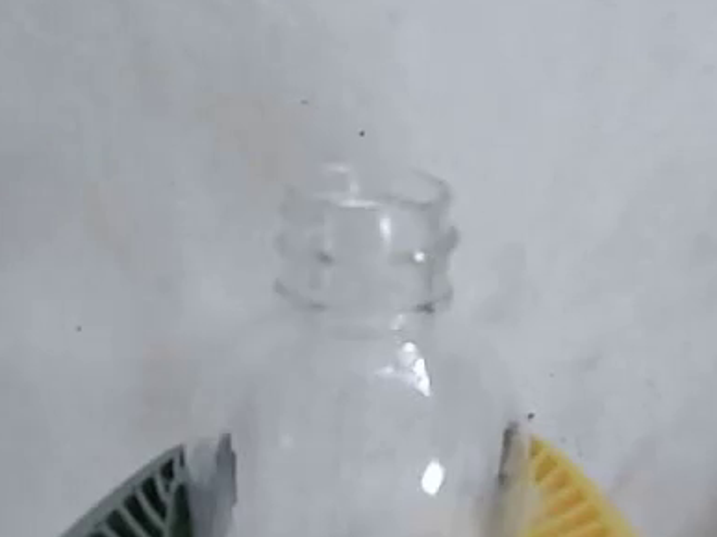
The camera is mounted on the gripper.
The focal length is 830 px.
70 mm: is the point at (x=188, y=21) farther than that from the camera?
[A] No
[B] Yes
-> B
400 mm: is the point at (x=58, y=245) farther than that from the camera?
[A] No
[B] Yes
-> A
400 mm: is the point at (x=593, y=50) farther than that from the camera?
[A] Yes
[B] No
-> B
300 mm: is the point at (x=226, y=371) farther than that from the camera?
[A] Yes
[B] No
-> B
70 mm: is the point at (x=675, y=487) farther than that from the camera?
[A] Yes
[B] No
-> A
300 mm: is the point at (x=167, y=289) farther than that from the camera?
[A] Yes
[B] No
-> B
